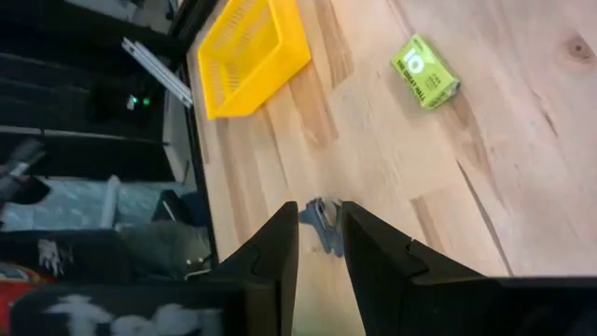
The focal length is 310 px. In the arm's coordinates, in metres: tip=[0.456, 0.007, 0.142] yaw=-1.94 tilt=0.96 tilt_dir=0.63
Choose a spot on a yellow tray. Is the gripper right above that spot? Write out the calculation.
Yellow tray: at (254, 48)
Going straight down, the gripper lands at: (484, 209)
Error right in the picture ≈ -0.249 m
Error up in the picture ≈ 0.202 m
Picture right, in the arm's axes = (cos(yaw), sin(yaw)) = (cos(-1.94), sin(-1.94)) = (-0.361, -0.933)
Picture up, in the arm's axes = (-sin(yaw), cos(yaw)) = (0.933, -0.361)
Move = error right × picture right + error up × picture up = -0.249 × (-0.361, -0.933) + 0.202 × (0.933, -0.361) = (0.278, 0.159) m
New position = tip + move = (0.456, 0.007) + (0.278, 0.159) = (0.734, 0.166) m
Distance to move = √(0.278² + 0.159²) = 0.320 m
Lined up (within 0.02 m)? 0.320 ≥ 0.02, so no
